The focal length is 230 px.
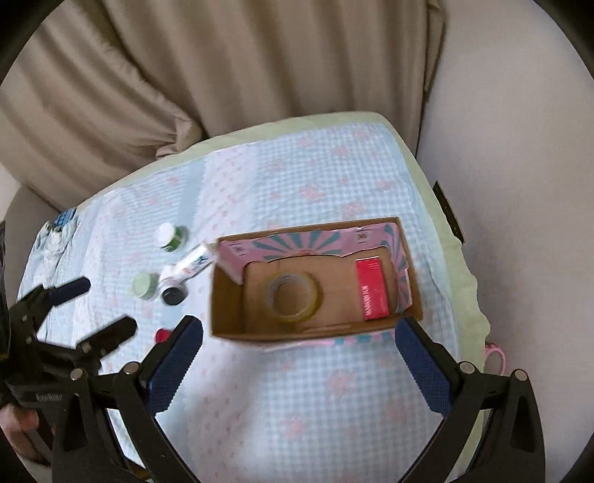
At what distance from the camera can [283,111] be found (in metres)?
0.70

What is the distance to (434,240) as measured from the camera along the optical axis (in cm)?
39.9

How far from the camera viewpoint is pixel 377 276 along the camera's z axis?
0.36m

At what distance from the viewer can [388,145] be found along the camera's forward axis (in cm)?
52.4

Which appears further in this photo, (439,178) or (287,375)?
(439,178)

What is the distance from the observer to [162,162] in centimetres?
71.2

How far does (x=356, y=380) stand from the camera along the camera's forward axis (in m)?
0.32

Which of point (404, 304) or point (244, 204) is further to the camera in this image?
point (244, 204)

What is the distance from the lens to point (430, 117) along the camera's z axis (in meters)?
0.57

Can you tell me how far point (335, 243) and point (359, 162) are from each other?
0.26 meters

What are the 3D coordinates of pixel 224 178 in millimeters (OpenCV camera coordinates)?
(-195, -201, 585)

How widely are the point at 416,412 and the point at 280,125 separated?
0.83m

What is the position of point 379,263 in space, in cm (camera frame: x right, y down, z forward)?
(14.3, 2.1, 36.6)

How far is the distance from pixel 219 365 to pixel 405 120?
2.984 ft

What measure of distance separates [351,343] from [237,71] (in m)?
0.82

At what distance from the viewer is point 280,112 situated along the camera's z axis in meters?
0.69
